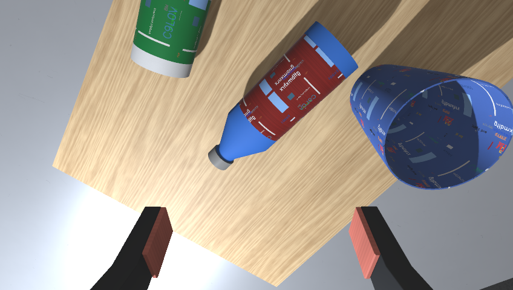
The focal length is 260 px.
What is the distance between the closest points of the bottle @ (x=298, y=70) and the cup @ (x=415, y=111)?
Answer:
~0.7 in
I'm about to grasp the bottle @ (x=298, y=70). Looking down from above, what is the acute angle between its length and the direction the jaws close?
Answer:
~46 deg
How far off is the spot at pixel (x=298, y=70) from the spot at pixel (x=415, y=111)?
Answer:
~6.0 in
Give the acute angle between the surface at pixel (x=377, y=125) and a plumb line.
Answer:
~2 deg
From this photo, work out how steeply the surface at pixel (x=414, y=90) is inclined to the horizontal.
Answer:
~89 deg
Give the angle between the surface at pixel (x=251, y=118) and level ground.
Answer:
~24 deg
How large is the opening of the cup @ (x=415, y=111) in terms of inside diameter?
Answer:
~3.3 in
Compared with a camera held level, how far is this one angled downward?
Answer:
~65 deg
